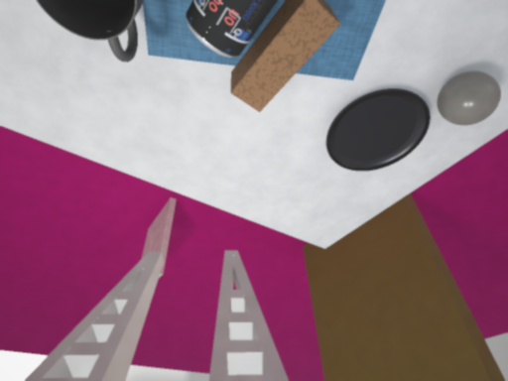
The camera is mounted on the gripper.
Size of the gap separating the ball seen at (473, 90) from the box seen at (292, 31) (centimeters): 18 cm
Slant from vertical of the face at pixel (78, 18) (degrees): 1°
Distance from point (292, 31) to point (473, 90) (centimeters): 23 cm
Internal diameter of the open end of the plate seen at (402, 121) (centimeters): 14 cm
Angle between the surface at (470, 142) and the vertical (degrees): 90°
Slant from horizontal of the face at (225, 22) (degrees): 3°
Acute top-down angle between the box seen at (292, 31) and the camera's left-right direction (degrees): 52°
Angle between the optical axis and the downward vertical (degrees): 48°
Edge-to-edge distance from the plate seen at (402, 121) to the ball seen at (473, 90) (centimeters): 1 cm
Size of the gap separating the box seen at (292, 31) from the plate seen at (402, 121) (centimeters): 11 cm
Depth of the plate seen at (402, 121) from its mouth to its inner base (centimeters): 1 cm
